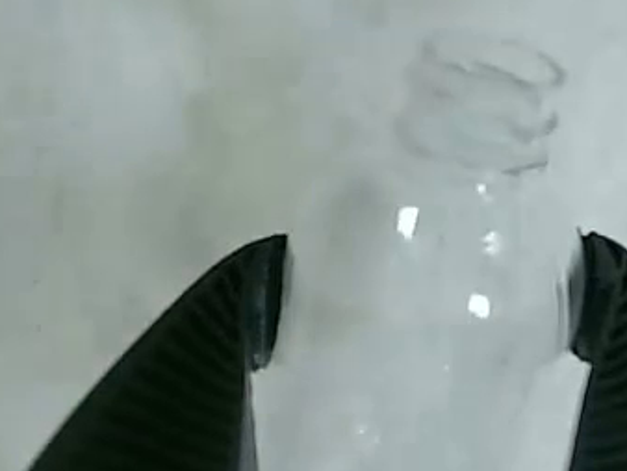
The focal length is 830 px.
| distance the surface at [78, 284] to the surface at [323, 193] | 6.4 centimeters |
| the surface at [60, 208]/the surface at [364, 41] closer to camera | the surface at [364, 41] |
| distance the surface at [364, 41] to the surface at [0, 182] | 8.7 centimeters |
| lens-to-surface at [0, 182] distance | 19.6 centimeters |
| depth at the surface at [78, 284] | 20.5 centimeters |
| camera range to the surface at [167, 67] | 17.6 centimeters |
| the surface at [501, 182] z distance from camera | 17.2 centimeters |
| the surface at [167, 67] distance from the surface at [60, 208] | 4.3 centimeters |
